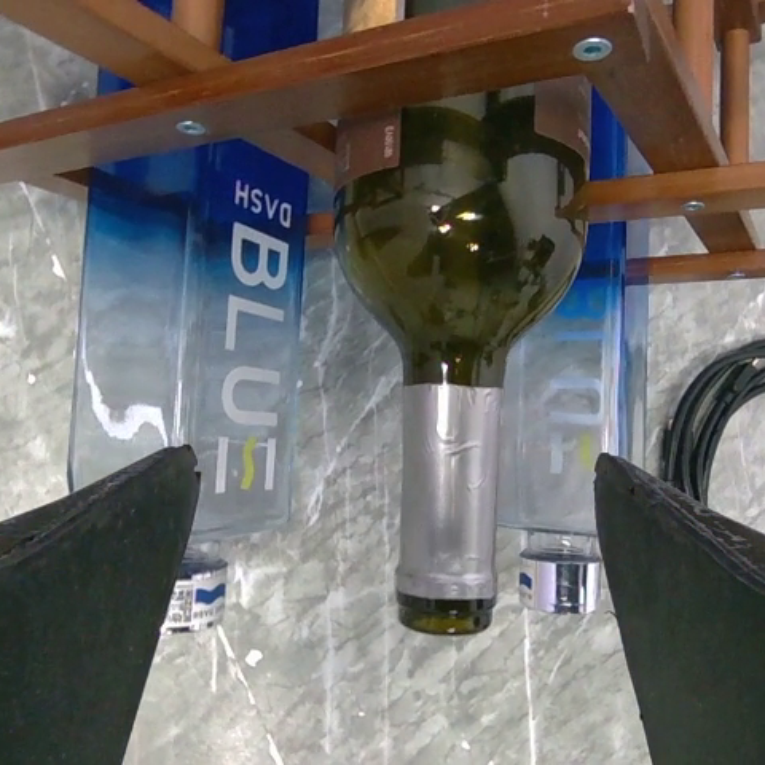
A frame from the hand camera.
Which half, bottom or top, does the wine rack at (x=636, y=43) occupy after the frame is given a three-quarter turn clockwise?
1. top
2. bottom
1
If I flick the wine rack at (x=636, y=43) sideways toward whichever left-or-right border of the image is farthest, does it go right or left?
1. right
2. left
2
